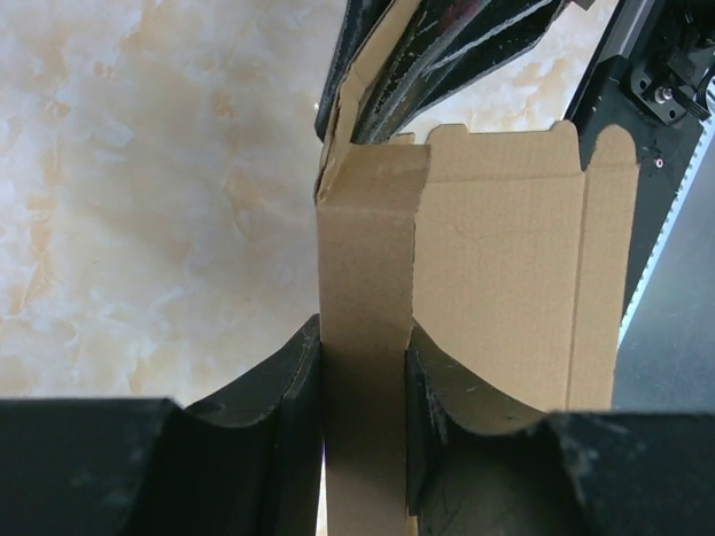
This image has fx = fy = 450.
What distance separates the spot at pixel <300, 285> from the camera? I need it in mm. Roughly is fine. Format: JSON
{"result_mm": 271}
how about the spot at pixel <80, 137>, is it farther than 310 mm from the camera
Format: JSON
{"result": false}
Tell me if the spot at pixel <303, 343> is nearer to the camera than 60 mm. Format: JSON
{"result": false}
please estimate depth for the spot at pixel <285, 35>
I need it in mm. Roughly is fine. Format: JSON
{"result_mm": 252}
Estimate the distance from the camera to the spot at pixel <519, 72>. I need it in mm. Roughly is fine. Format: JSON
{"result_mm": 314}
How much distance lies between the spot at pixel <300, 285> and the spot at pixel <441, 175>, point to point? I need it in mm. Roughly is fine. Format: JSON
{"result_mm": 134}
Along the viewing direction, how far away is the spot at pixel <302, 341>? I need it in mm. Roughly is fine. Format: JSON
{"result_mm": 115}
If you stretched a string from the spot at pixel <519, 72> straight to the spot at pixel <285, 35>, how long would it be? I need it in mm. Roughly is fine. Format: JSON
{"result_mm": 167}
